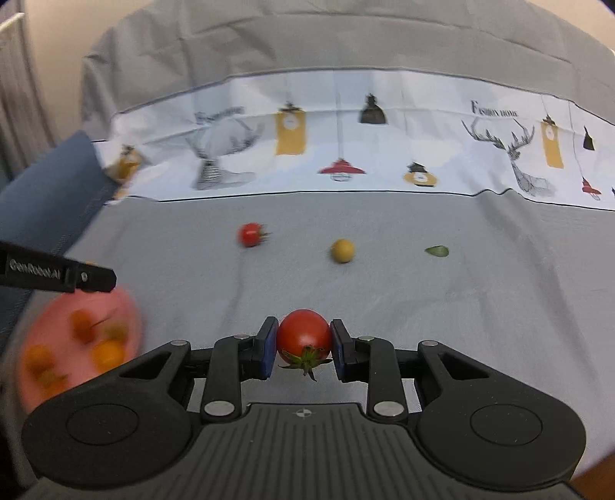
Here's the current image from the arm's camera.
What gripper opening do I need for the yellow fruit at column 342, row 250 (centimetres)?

Maybe 2.9 centimetres.

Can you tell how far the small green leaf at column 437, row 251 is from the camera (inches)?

Looks like 13.0 inches.

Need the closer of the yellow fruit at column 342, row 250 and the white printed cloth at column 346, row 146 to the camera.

The yellow fruit is nearer the lens.

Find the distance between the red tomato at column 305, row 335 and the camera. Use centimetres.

The depth is 12.4 centimetres.

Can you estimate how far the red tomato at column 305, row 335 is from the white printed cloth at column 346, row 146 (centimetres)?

I get 48.0 centimetres.

